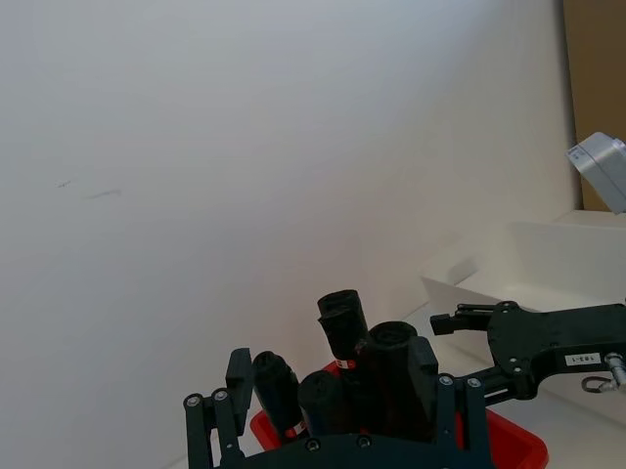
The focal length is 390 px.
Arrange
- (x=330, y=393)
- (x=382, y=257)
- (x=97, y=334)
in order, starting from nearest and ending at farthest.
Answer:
(x=330, y=393) → (x=97, y=334) → (x=382, y=257)

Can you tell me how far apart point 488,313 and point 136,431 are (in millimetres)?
428

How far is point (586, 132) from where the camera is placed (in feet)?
2.54

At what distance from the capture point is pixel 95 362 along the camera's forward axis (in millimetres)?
436

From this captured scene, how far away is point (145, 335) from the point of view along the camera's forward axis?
1.506 feet

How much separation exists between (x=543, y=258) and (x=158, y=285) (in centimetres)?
53.6

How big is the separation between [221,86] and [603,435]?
54.6 centimetres

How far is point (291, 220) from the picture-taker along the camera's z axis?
0.53m

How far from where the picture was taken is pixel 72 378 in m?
0.43

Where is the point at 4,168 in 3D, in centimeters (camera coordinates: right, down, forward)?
(-31.0, -6.0, 38.1)

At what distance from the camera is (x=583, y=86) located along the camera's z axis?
751 millimetres

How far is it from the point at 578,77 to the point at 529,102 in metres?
0.12

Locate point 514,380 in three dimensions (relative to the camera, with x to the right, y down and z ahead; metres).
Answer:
(0.139, 0.106, 0.265)

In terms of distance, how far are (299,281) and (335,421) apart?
0.28 metres

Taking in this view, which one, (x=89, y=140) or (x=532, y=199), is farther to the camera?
(x=532, y=199)

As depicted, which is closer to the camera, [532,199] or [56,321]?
[56,321]

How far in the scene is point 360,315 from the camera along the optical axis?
0.43 metres

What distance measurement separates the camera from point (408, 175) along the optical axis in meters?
0.62

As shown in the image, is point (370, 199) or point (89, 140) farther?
point (370, 199)

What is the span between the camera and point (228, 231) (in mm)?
494

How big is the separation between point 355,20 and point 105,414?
61.0 cm

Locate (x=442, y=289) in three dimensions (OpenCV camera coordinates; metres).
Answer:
(0.163, 0.078, 0.492)

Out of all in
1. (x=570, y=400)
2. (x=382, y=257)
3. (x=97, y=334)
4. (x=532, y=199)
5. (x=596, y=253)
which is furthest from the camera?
(x=532, y=199)
